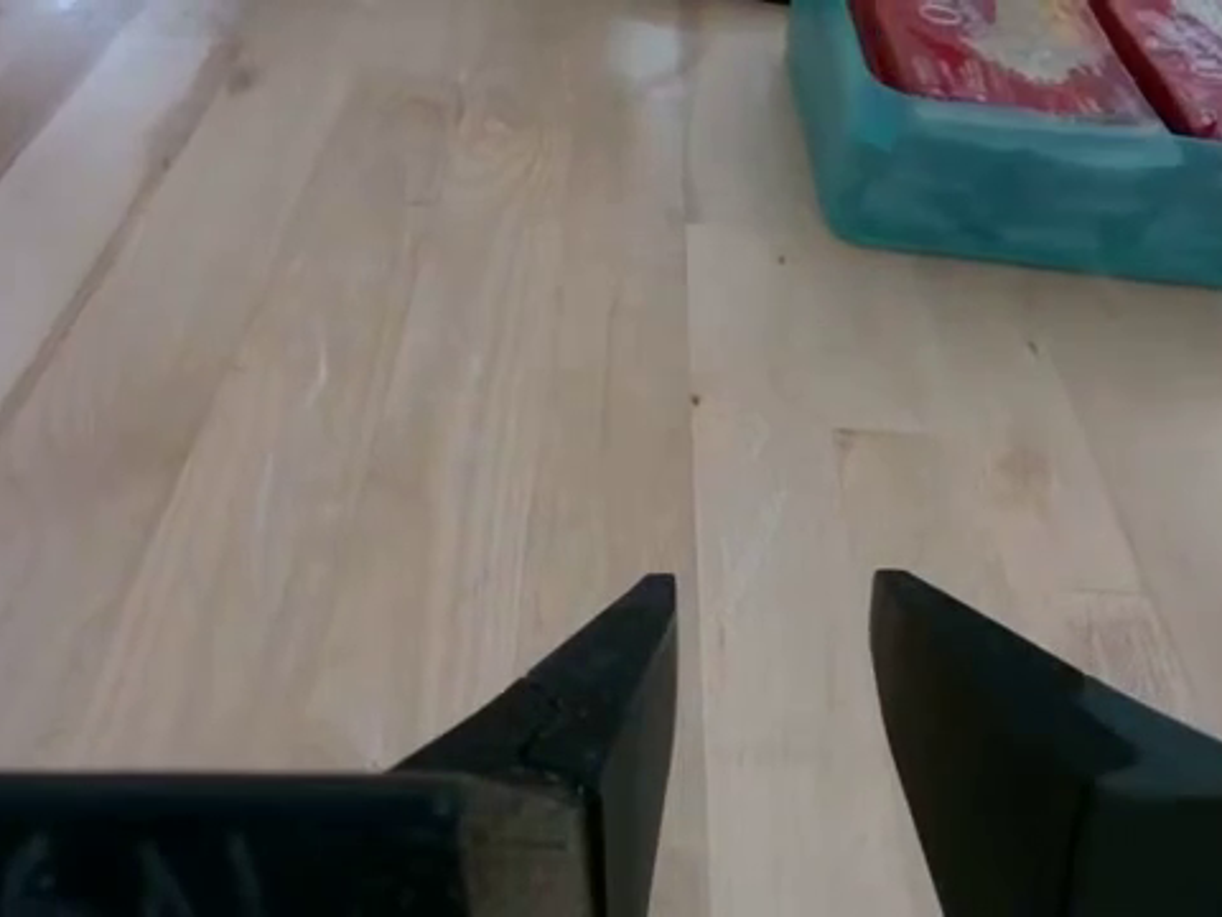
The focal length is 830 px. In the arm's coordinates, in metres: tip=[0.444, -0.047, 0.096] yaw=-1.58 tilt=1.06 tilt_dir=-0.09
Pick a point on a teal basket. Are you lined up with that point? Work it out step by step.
Teal basket: pixel (961, 179)
Going straight down, the gripper lands at: (668, 828)
Error right in the image: about 0.097 m
Error up in the image: about 0.218 m
Image right, in the arm's axes = (cos(yaw), sin(yaw)) = (cos(-1.58), sin(-1.58)) = (-0.009, -1.000)
Image up, in the arm's axes = (-sin(yaw), cos(yaw)) = (1.000, -0.009)
Move = error right * image right + error up * image up = 0.097 * (-0.009, -1.000) + 0.218 * (1.000, -0.009) = (0.217, -0.099) m
New position = tip + move = (0.444, -0.047) + (0.217, -0.099) = (0.661, -0.146) m
Length of the move = sqrt(0.217^2 + (-0.099)^2) = 0.239 m
Lined up (within 0.02 m)? 0.239 >= 0.02, so no
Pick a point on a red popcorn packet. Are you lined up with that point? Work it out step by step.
Red popcorn packet: pixel (996, 52)
Going straight down, the gripper lands at: (668, 828)
Error right in the image: about 0.109 m
Error up in the image: about 0.262 m
Image right, in the arm's axes = (cos(yaw), sin(yaw)) = (cos(-1.58), sin(-1.58)) = (-0.009, -1.000)
Image up, in the arm's axes = (-sin(yaw), cos(yaw)) = (1.000, -0.009)
Move = error right * image right + error up * image up = 0.109 * (-0.009, -1.000) + 0.262 * (1.000, -0.009) = (0.261, -0.111) m
New position = tip + move = (0.444, -0.047) + (0.261, -0.111) = (0.705, -0.158) m
Length of the move = sqrt(0.261^2 + (-0.111)^2) = 0.284 m
Lined up (within 0.02 m)? 0.284 >= 0.02, so no
